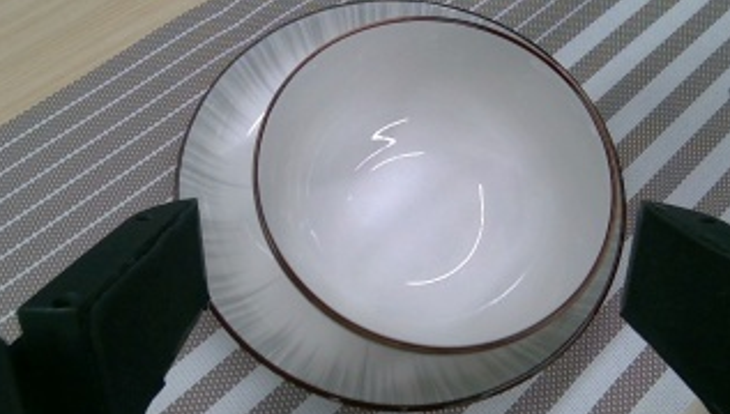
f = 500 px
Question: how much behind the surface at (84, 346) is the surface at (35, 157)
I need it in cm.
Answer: 17.7 cm.

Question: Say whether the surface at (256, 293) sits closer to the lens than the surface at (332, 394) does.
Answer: No.

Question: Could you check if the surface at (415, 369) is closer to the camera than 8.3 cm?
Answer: No.

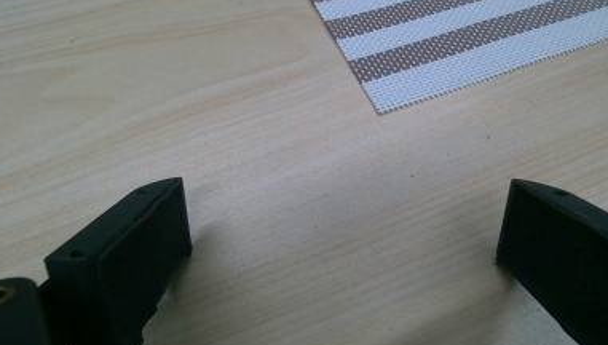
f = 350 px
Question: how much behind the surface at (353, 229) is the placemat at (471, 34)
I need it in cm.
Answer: 3.5 cm.

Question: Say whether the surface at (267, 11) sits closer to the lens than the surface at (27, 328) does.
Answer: No.

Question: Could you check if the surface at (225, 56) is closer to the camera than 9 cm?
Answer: No.

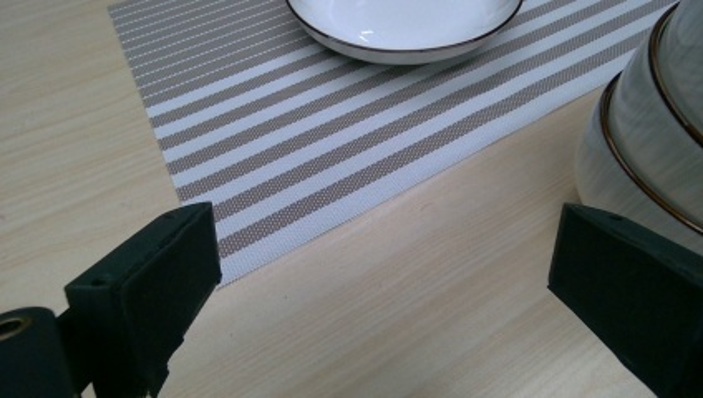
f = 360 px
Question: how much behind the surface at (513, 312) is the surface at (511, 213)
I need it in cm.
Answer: 2.8 cm.

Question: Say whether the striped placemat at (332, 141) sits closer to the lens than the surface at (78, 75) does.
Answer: Yes.

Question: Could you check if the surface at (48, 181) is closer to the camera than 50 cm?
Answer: Yes.

